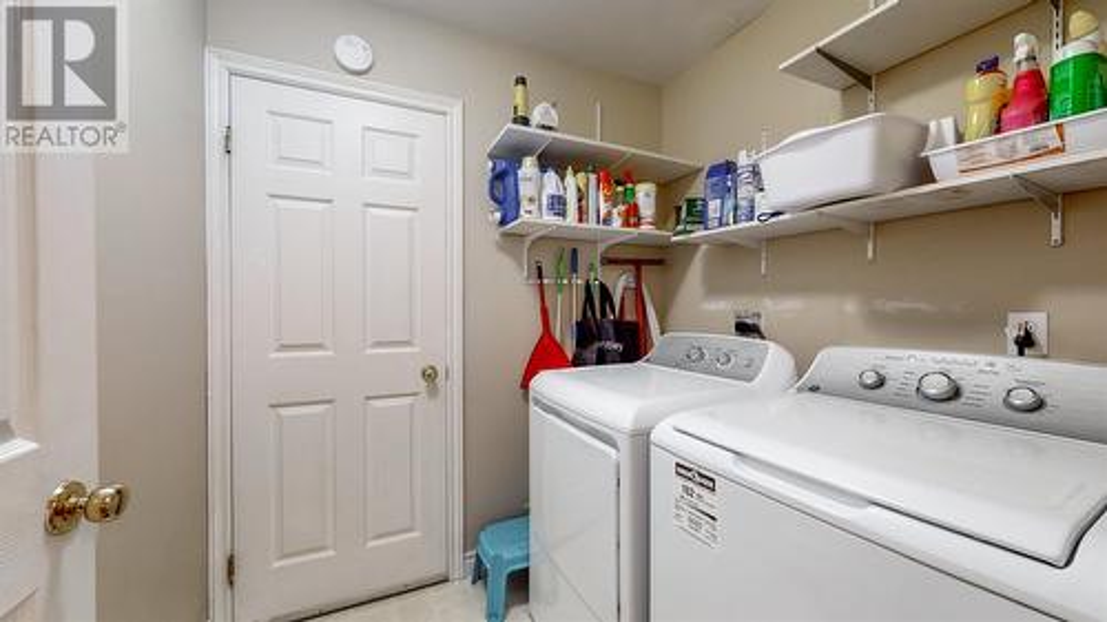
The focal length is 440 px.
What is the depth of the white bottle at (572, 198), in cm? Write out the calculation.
Edges: (570, 166), (573, 223)
Real size ≈ 25.2 cm
Apparent size = √((573 - 570)² + (223 - 166)²) = 57 px
Depth = focal length · real size / apparent size = 440 · 25.2 / 57 = 194.5 cm
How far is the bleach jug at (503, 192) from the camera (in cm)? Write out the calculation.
Edges: (502, 158), (504, 226)
Real size ≈ 29.4 cm
Apparent size = √((504 - 502)² + (226 - 158)²) = 68 px
Depth = focal length · real size / apparent size = 440 · 29.4 / 68 = 190.2 cm
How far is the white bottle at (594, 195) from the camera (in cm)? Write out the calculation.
Edges: (593, 172), (593, 224)
Real size ≈ 23.8 cm
Apparent size = 224 - 172 = 52 px
Depth = focal length · real size / apparent size = 440 · 23.8 / 52 = 201.4 cm
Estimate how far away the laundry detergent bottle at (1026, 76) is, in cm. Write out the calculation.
Edges: (1023, 32), (1023, 128)
Real size ≈ 21.4 cm
Apparent size = 128 - 32 = 96 px
Depth = focal length · real size / apparent size = 440 · 21.4 / 96 = 98.1 cm
